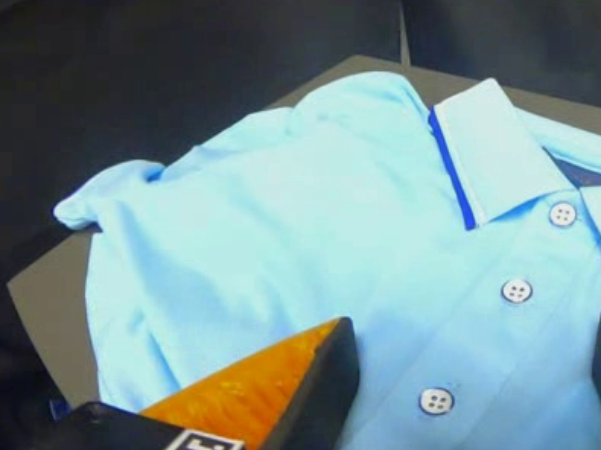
**Question:** What is the direct line distance between the spot at pixel <557, 91> and the shirt seen at <475, 285>? A rough figure will do.
**Answer:** 30 in

**Question:** I want the depth gap: how far behind the spot at pixel <244, 399> is the spot at pixel <140, 110>? A rough figure will do.
**Answer:** 24 in

**Question:** I want to know how far the shirt seen at <475, 285> is from the camera. A rough figure will do.
**Answer:** 6 in

**Question:** Length of the straight line joining the spot at pixel <244, 399> and the spot at pixel <160, 316>? A rough figure will do.
**Answer:** 3 in

**Question:** Can you see whether the spot at pixel <557, 91> or the spot at pixel <451, 213> is farther from the camera?
**Answer:** The spot at pixel <557, 91>

**Question:** What's the range from the camera to the spot at pixel <187, 285>? A rough figure will do.
**Answer:** 7 in

